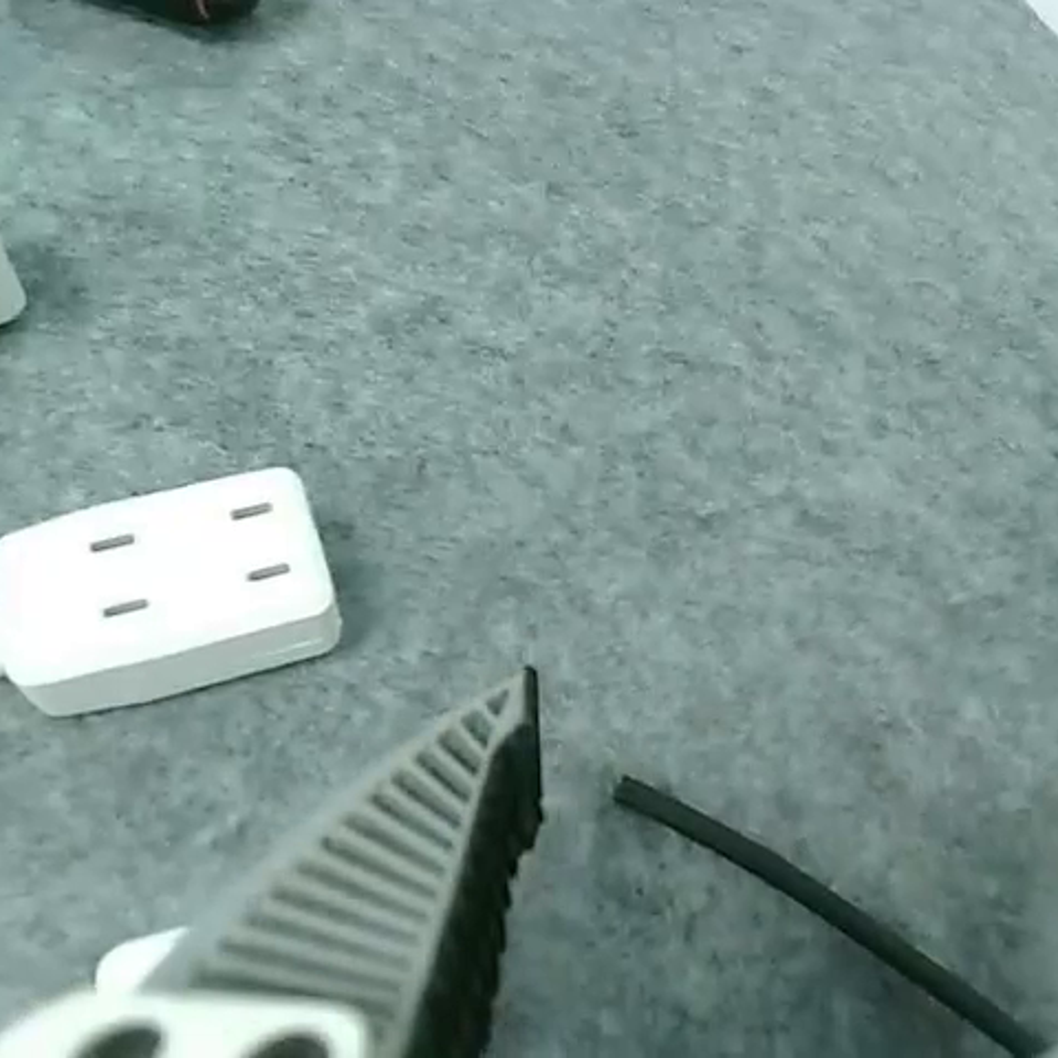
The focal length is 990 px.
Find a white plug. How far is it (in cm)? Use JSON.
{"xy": [139, 600], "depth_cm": 15.9}
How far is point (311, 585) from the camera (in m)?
0.17
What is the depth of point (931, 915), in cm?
19.1
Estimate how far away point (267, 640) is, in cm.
16.8
